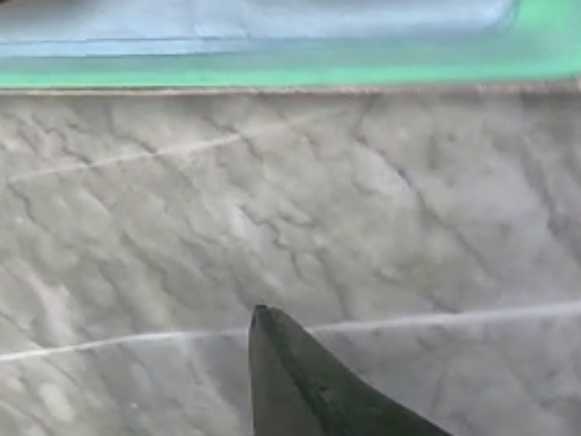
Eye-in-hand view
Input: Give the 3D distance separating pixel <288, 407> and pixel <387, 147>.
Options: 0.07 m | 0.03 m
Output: 0.07 m
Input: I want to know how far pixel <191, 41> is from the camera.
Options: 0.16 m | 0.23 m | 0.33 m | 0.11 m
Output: 0.16 m
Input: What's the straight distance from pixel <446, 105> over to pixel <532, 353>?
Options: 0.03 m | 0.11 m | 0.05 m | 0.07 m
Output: 0.05 m
